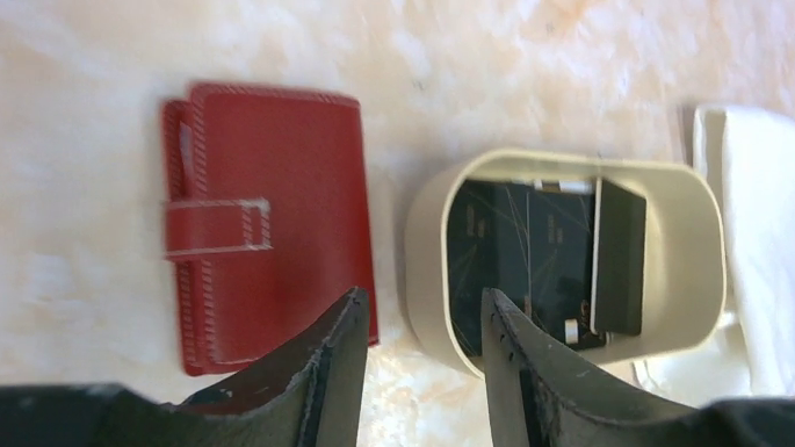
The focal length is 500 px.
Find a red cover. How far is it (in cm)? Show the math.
Location: (266, 207)
Opposite edges: (166, 232), (367, 215)
Size in pixels = sqrt((367 - 166)^2 + (232 - 215)^2) = 202 px
Actual size: about 7.5 cm
Distance = focal length * actual size / size in pixels = 500 * 7.5 / 202 = 18.6 cm
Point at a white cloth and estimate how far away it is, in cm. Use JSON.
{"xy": [786, 184], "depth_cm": 35.3}
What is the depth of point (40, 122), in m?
0.175
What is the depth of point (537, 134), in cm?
28.2
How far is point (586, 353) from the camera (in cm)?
26.5
